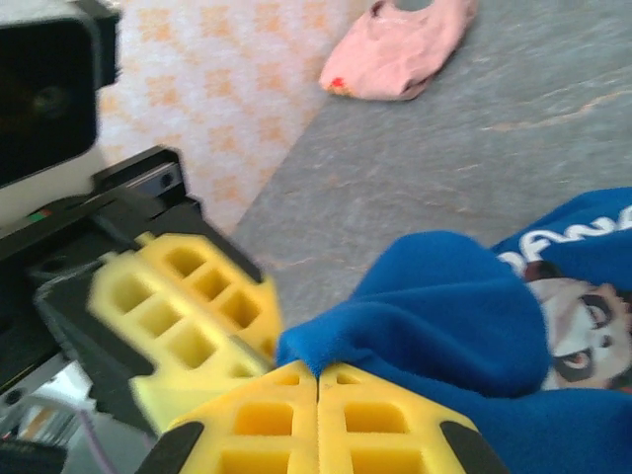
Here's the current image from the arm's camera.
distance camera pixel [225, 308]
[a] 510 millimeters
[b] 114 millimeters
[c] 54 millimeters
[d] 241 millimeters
b

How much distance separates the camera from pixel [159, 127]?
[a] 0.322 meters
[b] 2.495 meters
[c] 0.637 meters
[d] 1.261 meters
c

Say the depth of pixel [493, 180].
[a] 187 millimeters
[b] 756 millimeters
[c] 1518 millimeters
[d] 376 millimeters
d

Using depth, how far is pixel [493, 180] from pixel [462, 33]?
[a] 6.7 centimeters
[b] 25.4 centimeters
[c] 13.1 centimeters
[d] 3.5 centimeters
b

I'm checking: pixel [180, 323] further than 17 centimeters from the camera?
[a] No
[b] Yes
a

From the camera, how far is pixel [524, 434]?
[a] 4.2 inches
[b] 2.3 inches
a

